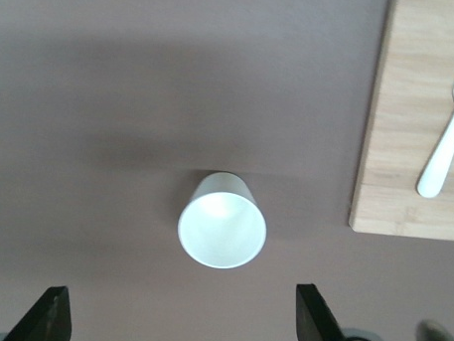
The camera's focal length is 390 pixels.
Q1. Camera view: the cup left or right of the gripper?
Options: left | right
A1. right

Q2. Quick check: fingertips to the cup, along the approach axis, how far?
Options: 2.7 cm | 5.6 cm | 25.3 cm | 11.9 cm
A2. 25.3 cm

